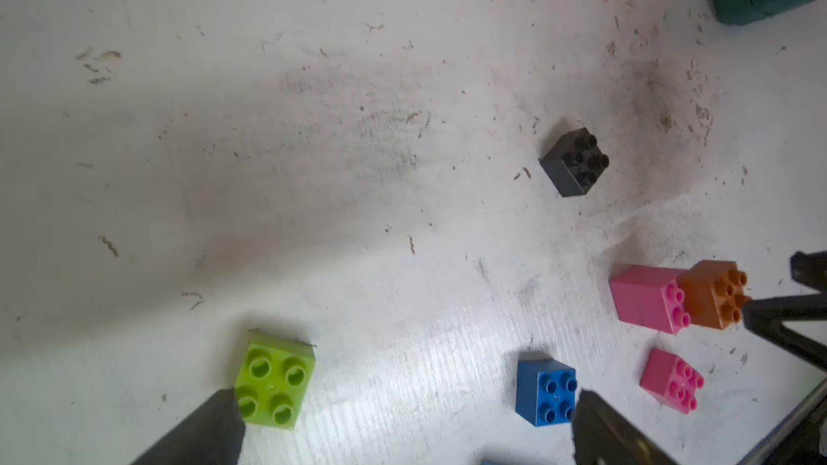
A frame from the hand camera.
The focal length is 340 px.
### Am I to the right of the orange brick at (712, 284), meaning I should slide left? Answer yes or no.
No.

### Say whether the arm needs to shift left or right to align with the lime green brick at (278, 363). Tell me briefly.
Left, no doubt.

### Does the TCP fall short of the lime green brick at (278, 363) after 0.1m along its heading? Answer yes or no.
No.

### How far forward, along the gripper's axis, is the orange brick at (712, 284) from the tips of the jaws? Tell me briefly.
Approx. 0.107m.

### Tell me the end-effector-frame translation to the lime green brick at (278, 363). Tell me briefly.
It's 0.059m to the left, 0.039m down and 0.048m forward.

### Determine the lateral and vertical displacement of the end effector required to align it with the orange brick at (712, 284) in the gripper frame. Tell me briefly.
It's 0.192m to the right and 0.041m down.

